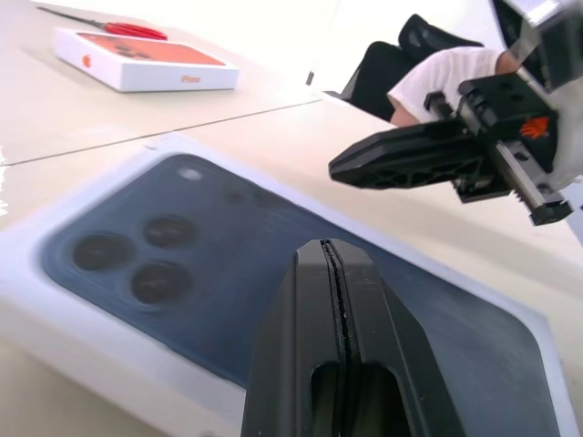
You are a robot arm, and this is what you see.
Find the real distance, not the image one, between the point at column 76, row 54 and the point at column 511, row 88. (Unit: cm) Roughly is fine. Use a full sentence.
In the real scene, the point at column 76, row 54 and the point at column 511, row 88 are separated by 36cm, point to point.
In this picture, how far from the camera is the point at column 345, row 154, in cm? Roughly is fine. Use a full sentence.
The depth of the point at column 345, row 154 is 20cm.
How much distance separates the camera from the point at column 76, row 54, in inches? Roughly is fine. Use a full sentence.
In this image, the depth of the point at column 76, row 54 is roughly 13in.
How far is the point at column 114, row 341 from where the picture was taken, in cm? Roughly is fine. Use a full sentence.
The depth of the point at column 114, row 341 is 11cm.
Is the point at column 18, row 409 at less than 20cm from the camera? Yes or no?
yes
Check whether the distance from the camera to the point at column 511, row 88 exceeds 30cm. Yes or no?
no
